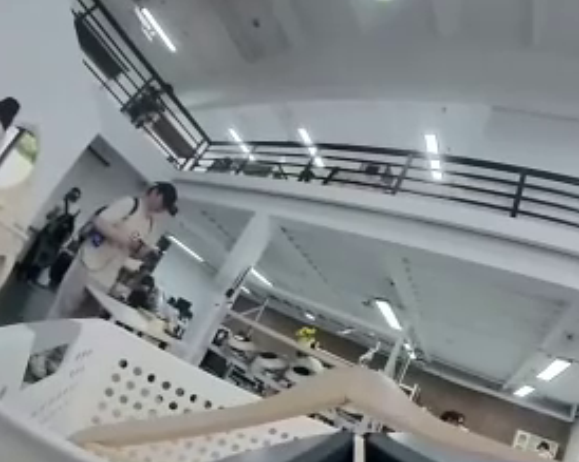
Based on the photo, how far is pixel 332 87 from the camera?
4.756 m

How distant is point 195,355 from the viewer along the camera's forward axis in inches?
127.61

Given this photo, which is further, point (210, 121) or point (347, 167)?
point (210, 121)

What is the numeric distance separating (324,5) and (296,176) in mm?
2540

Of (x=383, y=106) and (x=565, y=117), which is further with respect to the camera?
(x=383, y=106)

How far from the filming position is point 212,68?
5.842 m

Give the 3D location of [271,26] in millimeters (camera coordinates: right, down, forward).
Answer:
(-378, -3364, 4937)

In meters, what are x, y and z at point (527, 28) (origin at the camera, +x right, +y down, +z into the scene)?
(2.831, -2.710, 3.066)

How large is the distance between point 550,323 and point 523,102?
9.043 feet

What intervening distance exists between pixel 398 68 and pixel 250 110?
264.9 centimetres

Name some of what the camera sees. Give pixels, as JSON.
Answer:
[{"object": "hanger", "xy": [237, 410]}]

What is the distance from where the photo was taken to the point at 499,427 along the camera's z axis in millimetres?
4438

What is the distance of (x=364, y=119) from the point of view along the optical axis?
14.576 ft

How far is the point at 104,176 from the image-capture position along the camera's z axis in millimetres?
4747

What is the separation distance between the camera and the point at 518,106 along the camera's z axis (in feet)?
10.666

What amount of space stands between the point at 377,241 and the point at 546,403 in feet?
16.927

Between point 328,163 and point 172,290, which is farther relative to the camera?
point 172,290

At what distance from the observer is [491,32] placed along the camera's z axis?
11.185 feet
